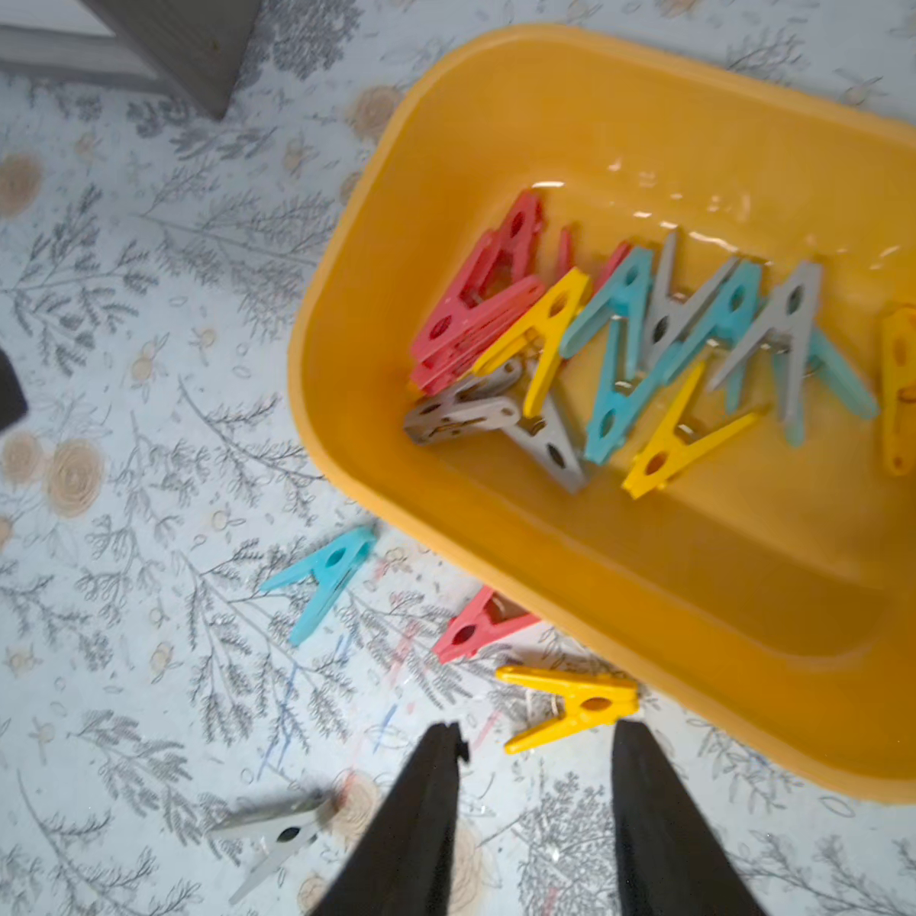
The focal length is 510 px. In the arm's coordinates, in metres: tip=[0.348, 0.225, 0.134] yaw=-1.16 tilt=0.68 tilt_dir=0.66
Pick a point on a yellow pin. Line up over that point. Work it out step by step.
Yellow pin: pixel (569, 701)
Spot straight below the gripper: (595, 648)
Error right in the picture ~ -0.009 m
Error up in the picture ~ -0.017 m
Picture right, in the arm's axes = (cos(yaw), sin(yaw)) = (cos(-1.16), sin(-1.16)) = (0.399, -0.917)
Picture up, in the arm's axes = (-sin(yaw), cos(yaw)) = (0.917, 0.399)
Move = error right * picture right + error up * picture up = -0.009 * (0.399, -0.917) + (-0.017) * (0.917, 0.399) = (-0.019, 0.001) m
New position = tip + move = (0.348, 0.225) + (-0.019, 0.001) = (0.329, 0.226) m
Distance to move = sqrt((-0.019)**2 + 0.001**2) = 0.019 m
Lined up before moving (within 0.02 m)? 0.019 < 0.02, so yes
